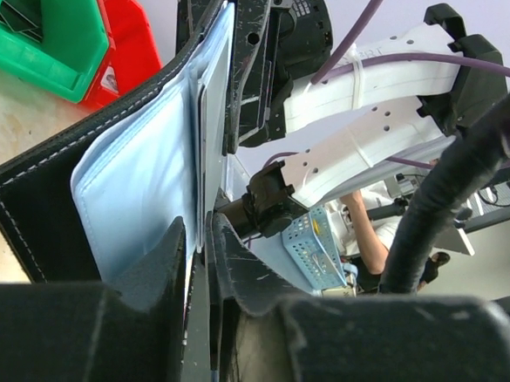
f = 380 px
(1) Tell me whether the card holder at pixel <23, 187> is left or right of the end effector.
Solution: left
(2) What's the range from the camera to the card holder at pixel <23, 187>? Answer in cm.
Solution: 9
